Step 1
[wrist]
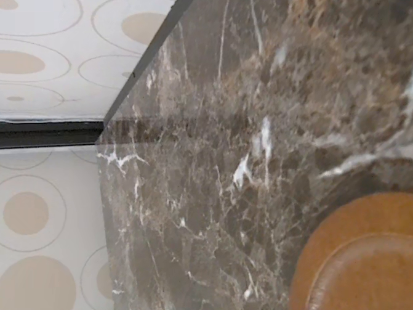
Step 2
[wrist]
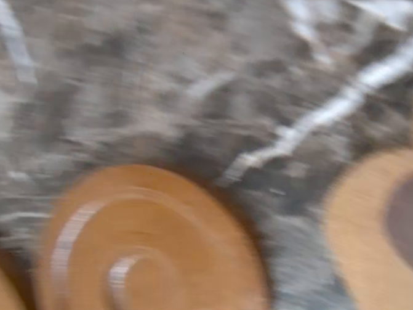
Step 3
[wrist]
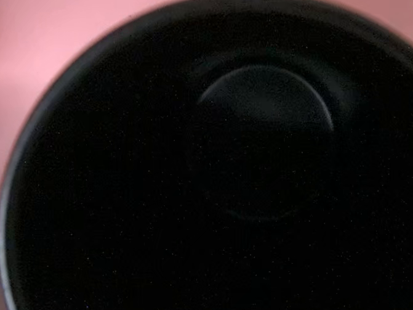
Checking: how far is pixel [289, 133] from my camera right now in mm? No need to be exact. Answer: I'd say 154 mm.
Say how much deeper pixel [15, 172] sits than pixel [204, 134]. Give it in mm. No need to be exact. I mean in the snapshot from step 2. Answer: Roughly 41 mm.
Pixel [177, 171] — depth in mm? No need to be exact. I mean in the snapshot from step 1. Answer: Approximately 284 mm.
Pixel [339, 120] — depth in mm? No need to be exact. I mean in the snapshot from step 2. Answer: Pixel [339, 120] sits about 146 mm away.
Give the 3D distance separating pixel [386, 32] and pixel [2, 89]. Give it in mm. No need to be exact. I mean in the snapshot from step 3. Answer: Roughly 158 mm.
